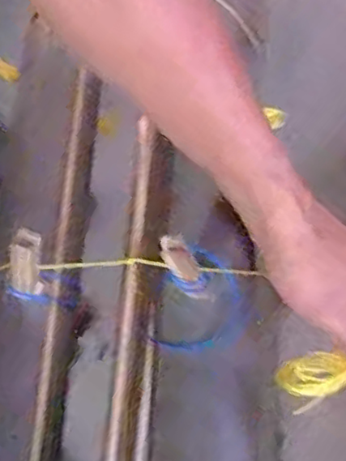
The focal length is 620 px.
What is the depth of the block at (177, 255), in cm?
31.7
